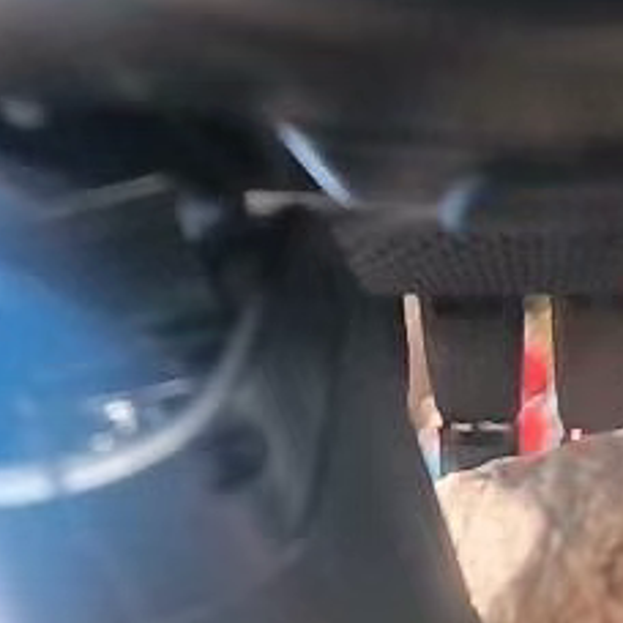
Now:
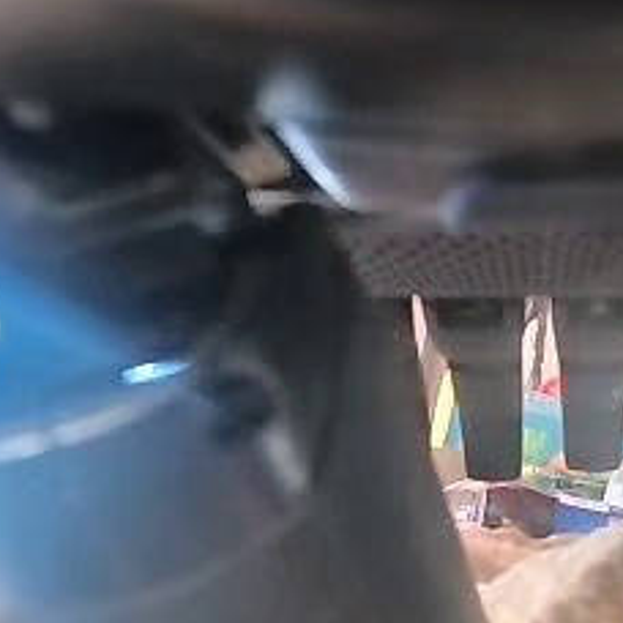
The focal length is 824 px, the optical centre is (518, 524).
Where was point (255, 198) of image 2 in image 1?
on the gripper
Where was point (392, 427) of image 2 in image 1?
on the gripper
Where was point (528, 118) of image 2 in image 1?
on the gripper
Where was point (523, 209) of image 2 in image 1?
on the gripper
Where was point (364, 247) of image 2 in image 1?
on the gripper
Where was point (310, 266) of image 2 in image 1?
on the gripper
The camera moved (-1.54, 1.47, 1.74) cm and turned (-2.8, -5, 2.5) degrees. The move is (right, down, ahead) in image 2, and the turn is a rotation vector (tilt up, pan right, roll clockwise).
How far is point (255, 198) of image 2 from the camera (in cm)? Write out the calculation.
In image 1: it moves with the camera, so can't triangulate
Depth by eye ≈ 5.4 cm
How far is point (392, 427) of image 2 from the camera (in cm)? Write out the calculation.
In image 1: it moves with the camera, so can't triangulate
Depth by eye ≈ 6.0 cm
